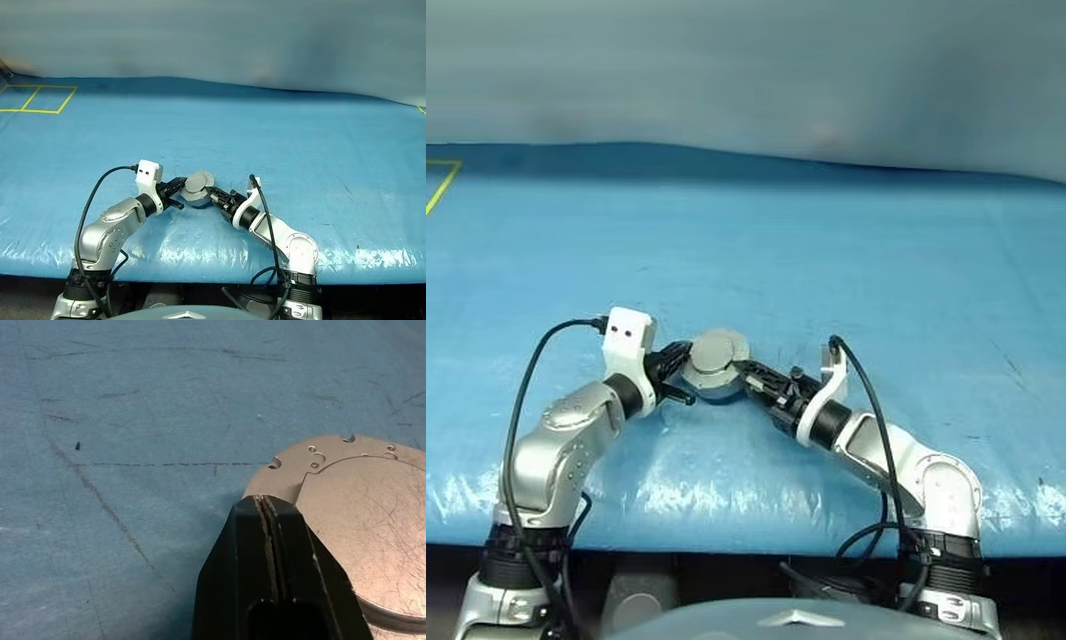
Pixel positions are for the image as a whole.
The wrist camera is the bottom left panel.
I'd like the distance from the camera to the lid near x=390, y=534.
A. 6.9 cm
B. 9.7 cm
B. 9.7 cm
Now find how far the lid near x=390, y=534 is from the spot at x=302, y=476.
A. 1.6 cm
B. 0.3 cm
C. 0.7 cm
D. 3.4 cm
D. 3.4 cm
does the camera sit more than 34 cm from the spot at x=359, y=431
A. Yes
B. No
B. No
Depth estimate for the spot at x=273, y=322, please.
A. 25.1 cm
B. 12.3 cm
A. 25.1 cm
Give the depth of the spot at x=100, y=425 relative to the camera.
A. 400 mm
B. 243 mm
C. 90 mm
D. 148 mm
D. 148 mm
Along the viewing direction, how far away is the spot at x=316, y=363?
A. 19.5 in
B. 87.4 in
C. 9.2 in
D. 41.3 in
C. 9.2 in
